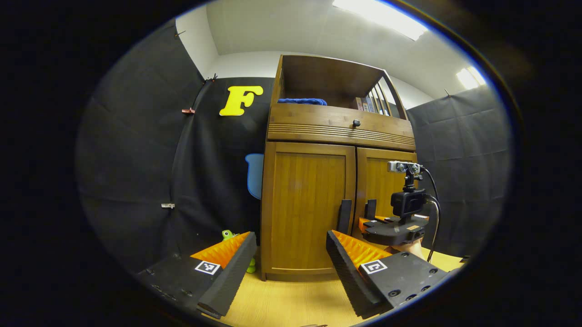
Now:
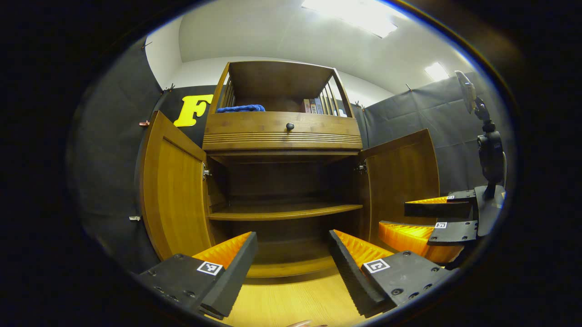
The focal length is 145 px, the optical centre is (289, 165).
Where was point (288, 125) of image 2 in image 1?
[354, 122]
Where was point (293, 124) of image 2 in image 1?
[359, 121]
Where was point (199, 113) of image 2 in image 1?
[247, 104]
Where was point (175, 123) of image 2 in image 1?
[221, 112]
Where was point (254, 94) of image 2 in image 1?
[305, 88]
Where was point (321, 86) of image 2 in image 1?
[371, 86]
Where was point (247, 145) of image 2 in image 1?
[314, 137]
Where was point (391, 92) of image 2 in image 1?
[431, 96]
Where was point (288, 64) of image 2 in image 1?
[341, 61]
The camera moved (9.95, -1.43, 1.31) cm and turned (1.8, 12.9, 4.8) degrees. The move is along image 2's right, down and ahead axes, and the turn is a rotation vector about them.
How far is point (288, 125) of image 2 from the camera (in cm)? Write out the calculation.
In image 1: (354, 122)
Lens distortion: too large to triangulate
Estimated depth ≈ 45.0 cm
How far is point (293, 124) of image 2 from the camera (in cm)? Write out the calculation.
In image 1: (359, 121)
Lens distortion: too large to triangulate
Estimated depth ≈ 47.0 cm
